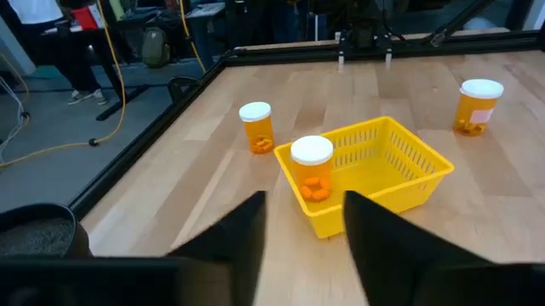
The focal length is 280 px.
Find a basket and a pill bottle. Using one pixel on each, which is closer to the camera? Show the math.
Basket: pixel (388, 167), depth ≈ 34.5 cm
Pill bottle: pixel (311, 147), depth ≈ 28.8 cm
Compare the depths: 28.8 < 34.5
Answer: pill bottle
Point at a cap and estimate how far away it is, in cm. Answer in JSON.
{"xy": [479, 88], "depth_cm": 35.1}
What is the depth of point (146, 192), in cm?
37.0
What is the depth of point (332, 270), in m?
0.25
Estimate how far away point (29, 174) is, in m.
2.16
